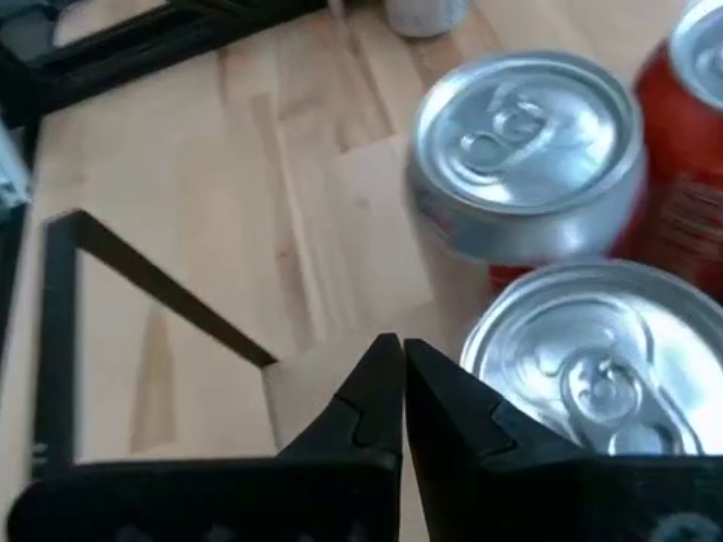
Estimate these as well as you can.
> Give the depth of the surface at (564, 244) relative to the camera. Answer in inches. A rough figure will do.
~4 in
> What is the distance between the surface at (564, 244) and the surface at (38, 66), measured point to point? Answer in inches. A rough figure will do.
~22 in
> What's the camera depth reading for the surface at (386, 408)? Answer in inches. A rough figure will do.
~3 in
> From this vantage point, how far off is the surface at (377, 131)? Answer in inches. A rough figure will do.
~14 in
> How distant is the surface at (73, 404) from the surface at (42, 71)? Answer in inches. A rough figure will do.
~20 in
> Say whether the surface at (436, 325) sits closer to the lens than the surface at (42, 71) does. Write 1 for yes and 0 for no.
1
